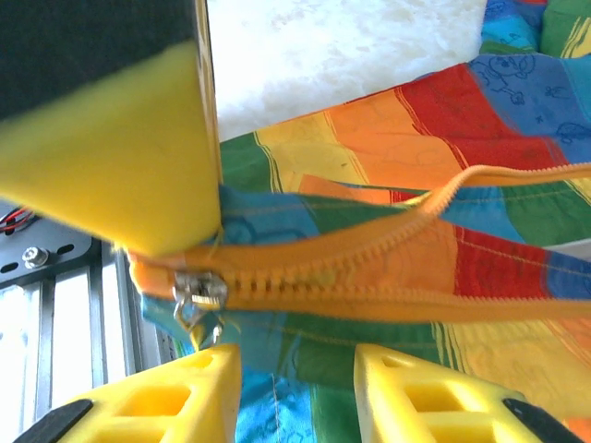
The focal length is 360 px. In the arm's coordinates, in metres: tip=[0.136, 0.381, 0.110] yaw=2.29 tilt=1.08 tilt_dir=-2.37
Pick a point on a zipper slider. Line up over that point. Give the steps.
Zipper slider: pixel (199, 293)
Going straight down, the gripper lands at: (315, 416)
Error right in the image ≈ -0.020 m
Error up in the image ≈ 0.009 m
Image right, in the arm's axes = (cos(yaw), sin(yaw)) = (cos(2.29), sin(2.29)) = (-0.659, 0.752)
Image up, in the arm's axes = (-sin(yaw), cos(yaw)) = (-0.752, -0.659)
Move = error right * image right + error up * image up = -0.020 * (-0.659, 0.752) + 0.009 * (-0.752, -0.659) = (0.006, -0.021) m
Goal = tip + move = (0.136, 0.381) + (0.006, -0.021) = (0.142, 0.360) m
Distance to move = sqrt(0.006^2 + (-0.021)^2) = 0.022 m
Lined up to begin with (within 0.02 m)? 0.022 >= 0.02, so no
